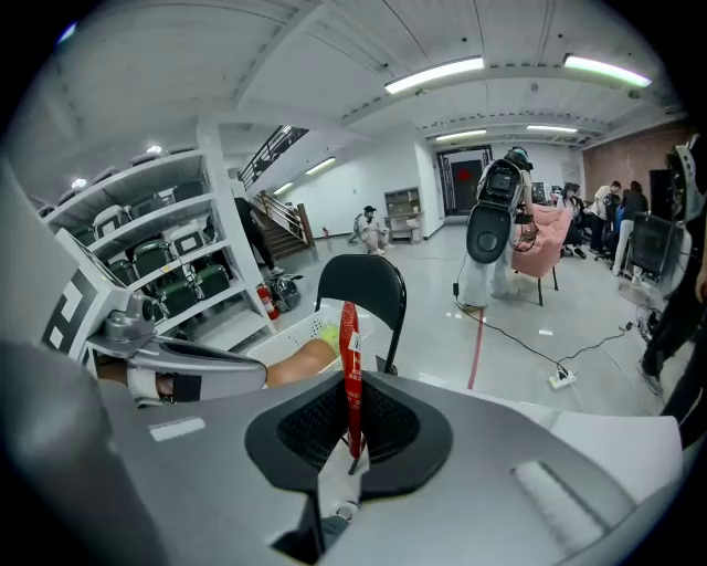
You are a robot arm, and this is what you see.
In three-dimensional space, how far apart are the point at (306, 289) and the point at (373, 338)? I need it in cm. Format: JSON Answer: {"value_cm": 211.7}
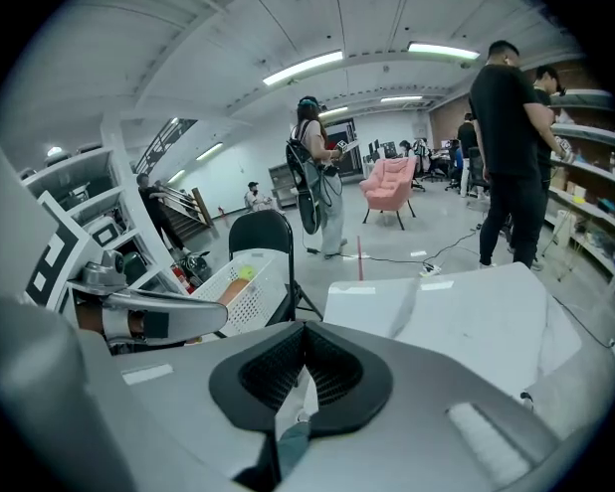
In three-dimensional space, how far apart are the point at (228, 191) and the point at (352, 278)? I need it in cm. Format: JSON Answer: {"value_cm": 509.2}
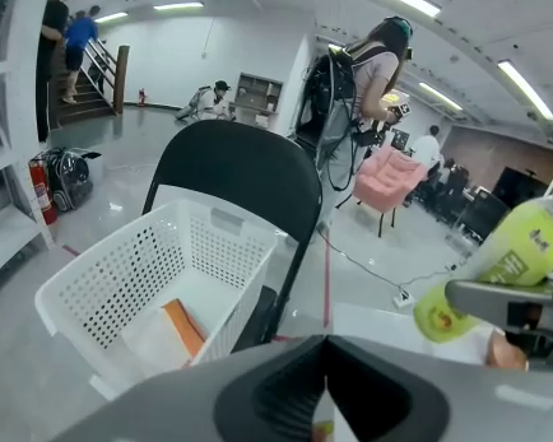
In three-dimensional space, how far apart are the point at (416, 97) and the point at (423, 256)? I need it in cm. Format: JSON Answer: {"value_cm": 500.1}
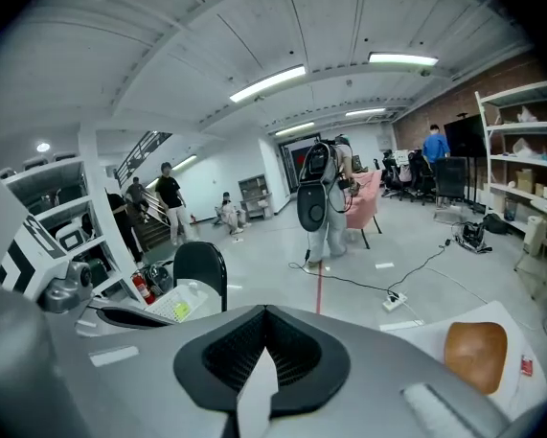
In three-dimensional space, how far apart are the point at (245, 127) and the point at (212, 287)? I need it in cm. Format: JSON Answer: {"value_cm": 458.4}
